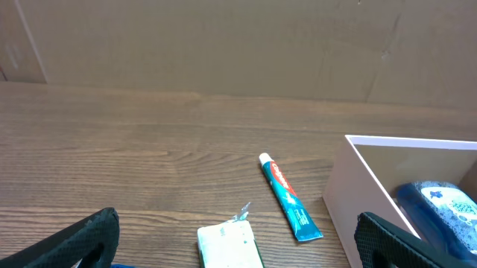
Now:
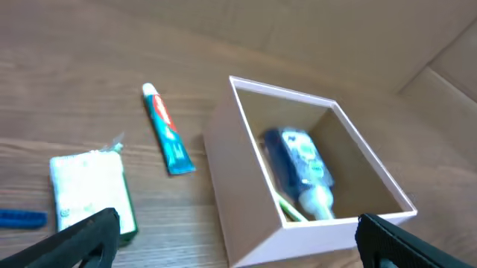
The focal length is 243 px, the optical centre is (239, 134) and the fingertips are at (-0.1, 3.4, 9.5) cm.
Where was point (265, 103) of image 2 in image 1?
[391, 156]
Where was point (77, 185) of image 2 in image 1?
[220, 253]
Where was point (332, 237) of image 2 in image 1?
out of view
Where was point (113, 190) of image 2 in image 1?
[250, 258]
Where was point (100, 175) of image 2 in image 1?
[237, 243]
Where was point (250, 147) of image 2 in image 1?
[390, 208]
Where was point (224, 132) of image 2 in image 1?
[350, 193]
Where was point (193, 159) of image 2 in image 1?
[318, 225]
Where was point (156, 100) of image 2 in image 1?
[274, 167]
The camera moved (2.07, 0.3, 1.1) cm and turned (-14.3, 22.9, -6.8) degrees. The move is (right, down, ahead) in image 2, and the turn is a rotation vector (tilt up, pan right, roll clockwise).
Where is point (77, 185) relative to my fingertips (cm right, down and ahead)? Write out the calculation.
Same point in image 1: (220, 253)
Lens distortion: small
Corrected for the turn = (220, 253) rotated by (14.3, -22.9, 6.8) degrees = (108, 185)
Parallax in x = 108 − 77 = 31 px
Pixels from centre = 108 − 239 = -131 px
Depth = (focal length × move right − pixels from centre × move ahead) / parallax = (243 × 2.07 − (-131) × 1.1) / 31 = (503.01 − (-144.1)) / 31 = 647.11 / 31 = 20.9 cm
Right of the camera ≈ -14.1 cm
Down from the camera ≈ 4.4 cm
From the fingertips = (right, down, depth) − fingertips = (-14.1, 4.4, 20.9) − (-0.1, 3.4, 9.5) = (-14.0, 1.0, 11.4) cm
Between the fingers? no
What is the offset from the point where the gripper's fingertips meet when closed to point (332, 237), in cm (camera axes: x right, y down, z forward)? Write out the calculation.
Same point in image 1: out of view, so can't triangulate
Depth ≈ 24.1 cm
Right of the camera ≈ 9.4 cm
Down from the camera ≈ 10.3 cm
From the fingertips = (right, down, depth) − fingertips = (9.4, 10.3, 24.1) − (-0.1, 3.4, 9.5) = (9.5, 6.9, 14.6) cm
Between the fingers? no
